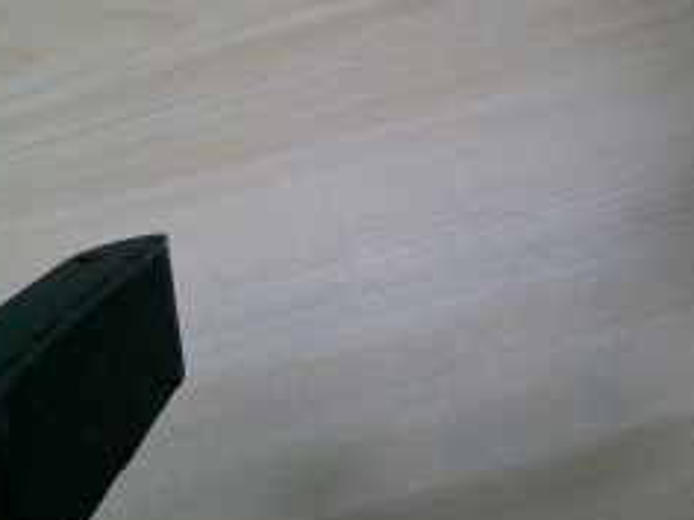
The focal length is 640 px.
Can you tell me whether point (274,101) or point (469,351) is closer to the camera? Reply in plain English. Point (469,351) is nearer.
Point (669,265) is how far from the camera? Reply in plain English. 5.0 in.
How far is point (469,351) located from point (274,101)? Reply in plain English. Estimated: 3.2 in.
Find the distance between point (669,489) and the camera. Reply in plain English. Around 4.3 in.
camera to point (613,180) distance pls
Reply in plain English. Approximately 5.5 in.
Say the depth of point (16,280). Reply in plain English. Roughly 6.1 in from the viewpoint.
